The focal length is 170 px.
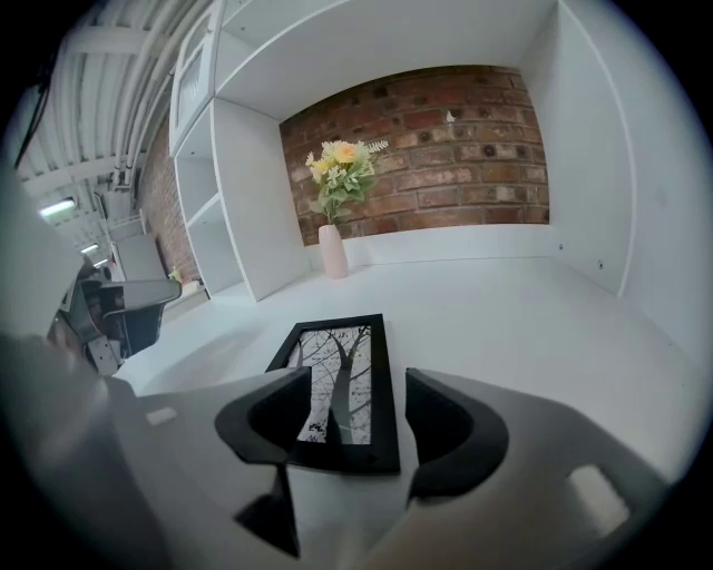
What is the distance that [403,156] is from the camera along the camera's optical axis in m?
0.39

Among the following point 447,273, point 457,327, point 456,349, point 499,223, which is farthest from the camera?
point 499,223

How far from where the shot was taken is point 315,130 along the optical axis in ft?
1.38

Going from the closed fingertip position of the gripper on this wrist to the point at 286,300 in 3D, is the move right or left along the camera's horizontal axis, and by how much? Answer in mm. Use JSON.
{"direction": "left", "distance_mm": 135}

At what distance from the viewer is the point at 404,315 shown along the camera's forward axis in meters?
0.21

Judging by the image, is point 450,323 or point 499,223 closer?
point 450,323

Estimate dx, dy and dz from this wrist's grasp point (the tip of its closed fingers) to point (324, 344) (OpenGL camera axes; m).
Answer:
(-0.027, -0.012, -0.066)

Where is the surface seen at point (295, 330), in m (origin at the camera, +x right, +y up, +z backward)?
(-0.081, -0.062, -0.214)

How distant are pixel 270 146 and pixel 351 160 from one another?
0.994 ft

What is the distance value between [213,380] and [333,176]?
0.35 metres

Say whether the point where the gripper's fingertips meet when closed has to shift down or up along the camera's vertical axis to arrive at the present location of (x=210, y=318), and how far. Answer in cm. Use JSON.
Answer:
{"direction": "down", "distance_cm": 2.7}

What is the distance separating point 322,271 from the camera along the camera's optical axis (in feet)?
1.58

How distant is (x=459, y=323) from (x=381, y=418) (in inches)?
5.20

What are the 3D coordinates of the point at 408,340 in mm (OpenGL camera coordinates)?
(55, -59, -169)

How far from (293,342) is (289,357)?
24mm

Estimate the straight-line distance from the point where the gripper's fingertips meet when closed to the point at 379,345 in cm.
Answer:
5.4

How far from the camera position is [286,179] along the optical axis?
42.6 centimetres

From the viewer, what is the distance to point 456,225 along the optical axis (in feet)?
1.37

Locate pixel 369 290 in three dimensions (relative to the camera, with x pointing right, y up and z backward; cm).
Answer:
(2.4, -1.1, -30.2)

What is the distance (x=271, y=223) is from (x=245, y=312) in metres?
0.23

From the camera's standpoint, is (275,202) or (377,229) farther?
(377,229)

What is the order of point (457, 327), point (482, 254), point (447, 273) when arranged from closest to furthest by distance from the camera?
point (457, 327)
point (447, 273)
point (482, 254)

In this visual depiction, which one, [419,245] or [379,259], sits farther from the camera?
[379,259]

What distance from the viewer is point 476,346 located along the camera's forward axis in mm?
136

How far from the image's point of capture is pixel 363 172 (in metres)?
0.26

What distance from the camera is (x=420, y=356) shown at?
0.14m

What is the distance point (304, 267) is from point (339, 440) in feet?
1.53
